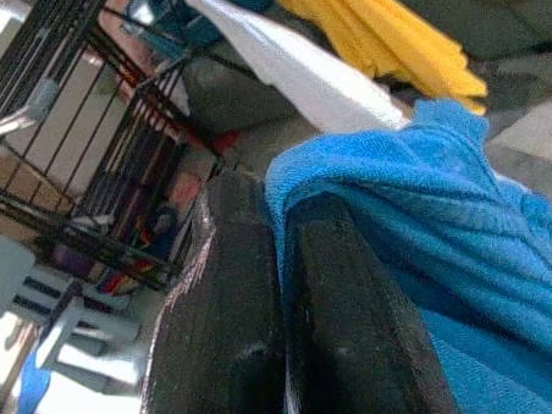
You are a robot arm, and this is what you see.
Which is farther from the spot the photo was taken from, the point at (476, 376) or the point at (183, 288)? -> point at (476, 376)
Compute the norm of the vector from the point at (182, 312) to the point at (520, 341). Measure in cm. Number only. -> 7.4
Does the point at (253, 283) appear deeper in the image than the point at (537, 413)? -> No.
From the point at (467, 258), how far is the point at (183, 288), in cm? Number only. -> 5.8
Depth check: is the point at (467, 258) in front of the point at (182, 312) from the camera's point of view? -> No.
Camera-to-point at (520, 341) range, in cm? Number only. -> 10.4
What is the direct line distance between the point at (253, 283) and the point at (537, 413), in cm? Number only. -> 7.0
